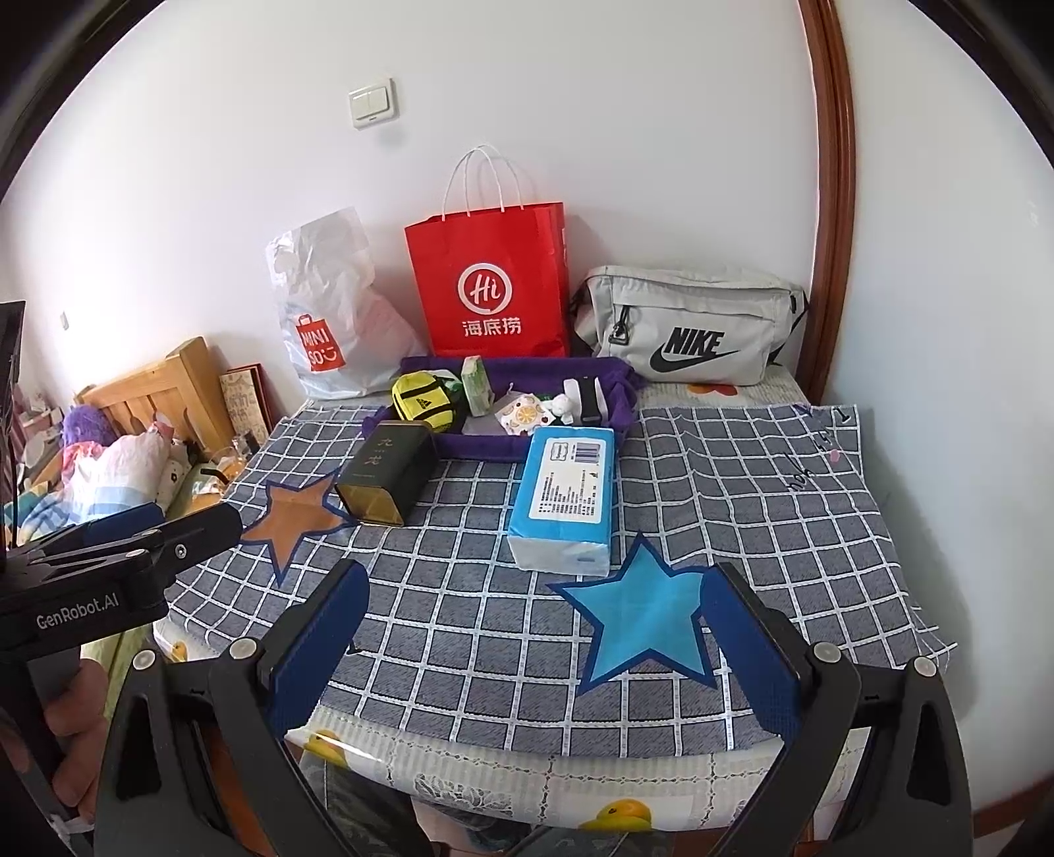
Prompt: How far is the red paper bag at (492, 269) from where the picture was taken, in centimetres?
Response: 57.0

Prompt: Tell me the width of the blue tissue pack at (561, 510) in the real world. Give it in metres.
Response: 0.091

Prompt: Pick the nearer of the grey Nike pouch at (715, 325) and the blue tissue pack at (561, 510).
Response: blue tissue pack

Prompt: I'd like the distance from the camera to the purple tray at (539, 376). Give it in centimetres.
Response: 64.7

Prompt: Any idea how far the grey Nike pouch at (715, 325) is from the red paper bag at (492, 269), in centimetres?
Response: 35.1

